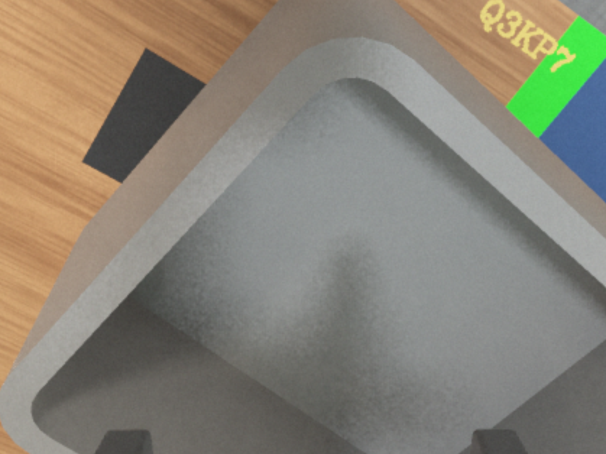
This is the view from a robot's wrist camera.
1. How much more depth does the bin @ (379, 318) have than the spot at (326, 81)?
~0.103 m.
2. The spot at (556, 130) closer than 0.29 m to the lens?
Yes.
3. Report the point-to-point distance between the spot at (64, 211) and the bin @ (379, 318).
~0.099 m.
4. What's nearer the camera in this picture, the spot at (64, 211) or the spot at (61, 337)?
The spot at (61, 337).
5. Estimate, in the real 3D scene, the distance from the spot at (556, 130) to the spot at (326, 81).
~0.102 m.
